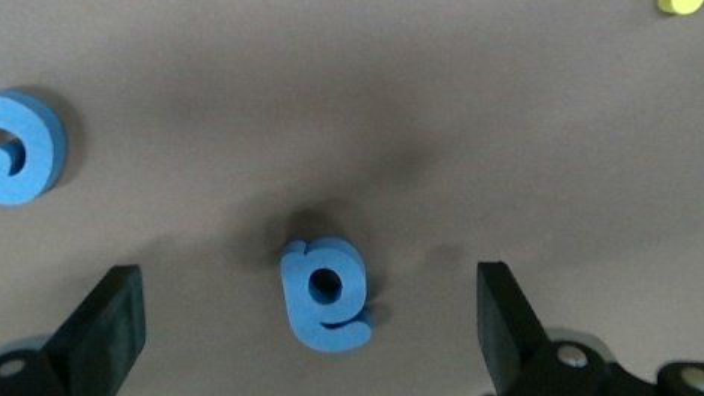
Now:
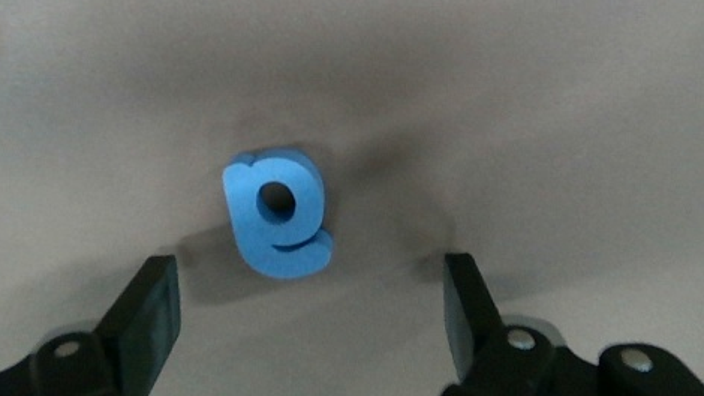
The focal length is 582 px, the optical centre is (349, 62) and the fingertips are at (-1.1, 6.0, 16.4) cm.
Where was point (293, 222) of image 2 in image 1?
[339, 302]
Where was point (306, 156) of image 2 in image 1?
[351, 245]
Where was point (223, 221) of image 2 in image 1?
[279, 303]
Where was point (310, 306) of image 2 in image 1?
[350, 375]
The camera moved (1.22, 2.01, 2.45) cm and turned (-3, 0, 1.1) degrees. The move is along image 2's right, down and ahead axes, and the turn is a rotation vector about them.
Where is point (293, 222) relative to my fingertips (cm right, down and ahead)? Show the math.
Same point in image 1: (339, 302)
Lens distortion: small
Corrected for the turn = (339, 302) rotated by (3, 0, -1.1) degrees = (343, 267)
Parallax in x = 343 - 293 = 50 px
Pixels from centre = 343 - 349 = -6 px
Depth = (focal length × move right - pixels from centre × move ahead) / parallax = (582 × 1.22 - (-6) × 2.45) / 50 = (710.04 - (-14.7)) / 50 = 724.74 / 50 = 14.5 cm
Right of the camera = (x - centre x) × depth / focal length = (293 - 349) × 14.5 / 582 = -1.4 cm
Down from the camera = (y - centre y) × depth / focal length = (222 - 62) × 14.5 / 582 = 4.0 cm
From the fingertips = (right, down, depth) - fingertips = (-1.4, 4.0, 14.5) - (-1.1, 6.0, 16.4) = (-0.3, -2.0, -1.9) cm
Would closing now pinch that exact spot? no
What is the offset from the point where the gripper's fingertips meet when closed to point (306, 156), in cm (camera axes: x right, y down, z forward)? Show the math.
Same point in image 1: (351, 245)
Lens distortion: small
Corrected for the turn = (351, 245) rotated by (3, 0, -1.1) degrees = (354, 212)
Parallax in y = 212 - 156 = 56 px
Pixels from centre = 212 - 62 = 150 px
Depth = (focal length × move down - pixels from centre × move ahead) / parallax = (582 × 2.01 - 150 × 2.45) / 56 = (1169.82 - 367.5) / 56 = 802.32 / 56 = 14.3 cm
Right of the camera = (x - centre x) × depth / focal length = (306 - 349) × 14.3 / 582 = -1.1 cm
Down from the camera = (y - centre y) × depth / focal length = (156 - 62) × 14.3 / 582 = 2.3 cm
From the fingertips = (right, down, depth) - fingertips = (-1.1, 2.3, 14.3) - (-1.1, 6.0, 16.4) = (0.0, -3.7, -2.1) cm
Would closing now pinch that exact spot? no
